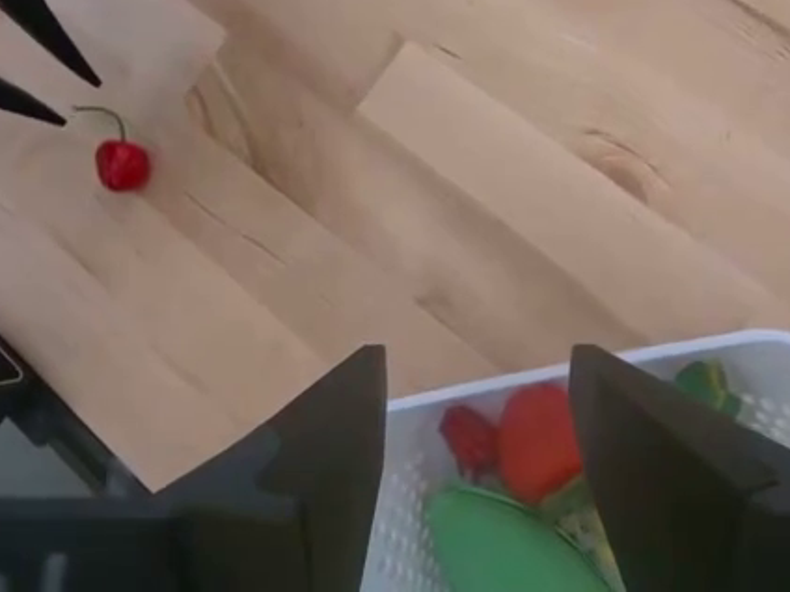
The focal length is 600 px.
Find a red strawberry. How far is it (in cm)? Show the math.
Position in the image: (468, 432)
Edges: (451, 449), (494, 427)
Apparent size = √((494 − 451)² + (449 − 427)²) = 48 px
Real size ≈ 2.0 cm
Distance from the camera = focal length × real size / apparent size = 600 × 2.0 / 48 = 25.0 cm
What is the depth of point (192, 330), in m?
0.288
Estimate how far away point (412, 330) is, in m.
0.268
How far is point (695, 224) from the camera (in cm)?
24.8
